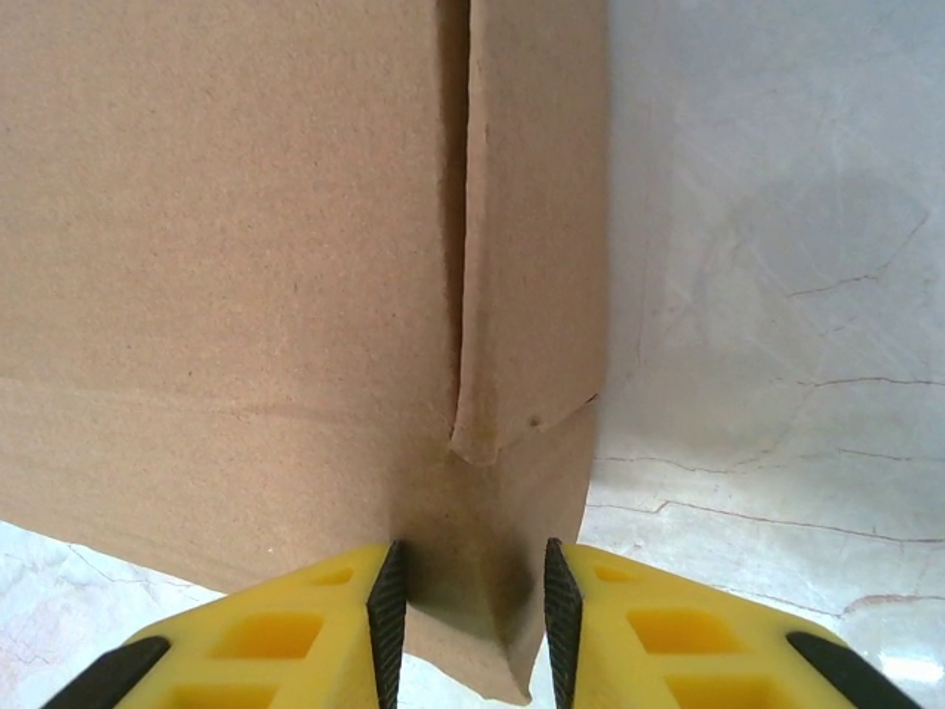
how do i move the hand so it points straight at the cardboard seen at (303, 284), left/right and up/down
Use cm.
2.5 centimeters left, 4.4 centimeters up

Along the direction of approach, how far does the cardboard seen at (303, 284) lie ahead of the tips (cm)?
1.3 centimeters

